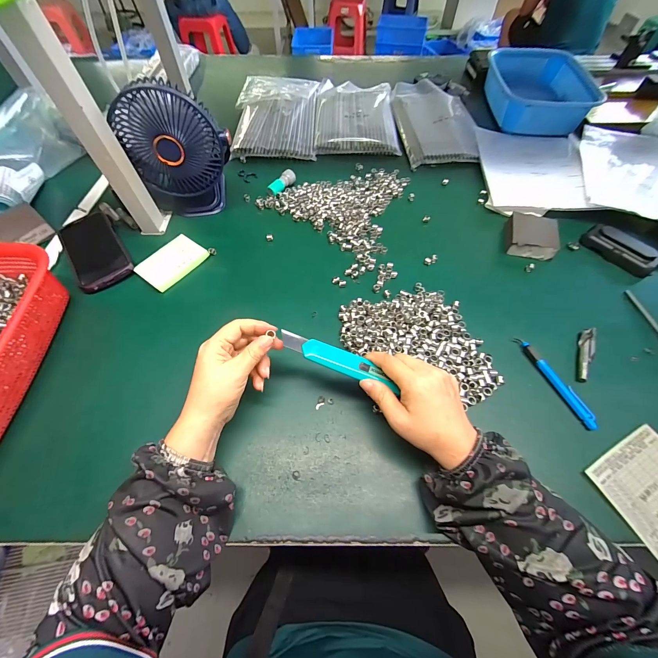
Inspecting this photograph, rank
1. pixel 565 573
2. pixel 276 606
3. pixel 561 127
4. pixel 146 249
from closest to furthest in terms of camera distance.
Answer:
1. pixel 565 573
2. pixel 276 606
3. pixel 146 249
4. pixel 561 127

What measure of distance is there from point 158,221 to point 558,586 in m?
0.663

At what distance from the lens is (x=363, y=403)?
353 millimetres

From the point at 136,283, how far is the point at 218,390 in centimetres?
27.9

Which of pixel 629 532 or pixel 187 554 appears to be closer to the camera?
pixel 187 554

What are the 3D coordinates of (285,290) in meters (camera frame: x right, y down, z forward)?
(-0.066, -0.058, 0.449)

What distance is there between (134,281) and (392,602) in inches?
27.28

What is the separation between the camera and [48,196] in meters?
0.602

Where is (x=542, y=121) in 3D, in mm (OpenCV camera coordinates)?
(473, -462, 657)

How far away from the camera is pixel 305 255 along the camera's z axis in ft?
1.599

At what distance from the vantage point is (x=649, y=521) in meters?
0.294

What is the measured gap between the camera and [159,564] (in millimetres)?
237

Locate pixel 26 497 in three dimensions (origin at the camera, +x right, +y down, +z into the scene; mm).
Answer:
(-312, 173, 305)

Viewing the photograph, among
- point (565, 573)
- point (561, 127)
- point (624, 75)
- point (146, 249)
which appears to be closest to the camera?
point (565, 573)

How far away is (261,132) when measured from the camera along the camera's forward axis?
0.659m

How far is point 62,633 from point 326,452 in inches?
9.24

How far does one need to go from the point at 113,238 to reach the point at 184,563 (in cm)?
47.3

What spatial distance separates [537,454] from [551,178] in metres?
0.512

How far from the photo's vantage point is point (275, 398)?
360 millimetres

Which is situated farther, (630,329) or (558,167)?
(558,167)

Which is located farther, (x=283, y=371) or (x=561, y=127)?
(x=561, y=127)

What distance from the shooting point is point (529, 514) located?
0.244 metres

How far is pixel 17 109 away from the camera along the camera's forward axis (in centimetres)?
57.5
